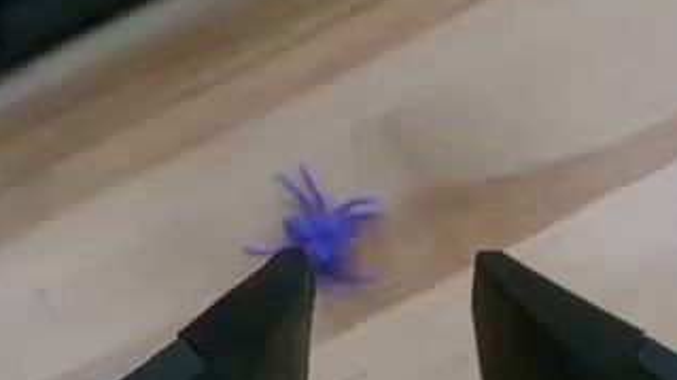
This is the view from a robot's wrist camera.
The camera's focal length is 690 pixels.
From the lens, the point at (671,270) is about 17 cm away.
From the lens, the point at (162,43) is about 17 cm away.
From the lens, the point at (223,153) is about 17 cm away.
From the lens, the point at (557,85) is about 17 cm away.
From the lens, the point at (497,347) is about 9 cm away.
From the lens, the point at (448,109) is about 17 cm away.
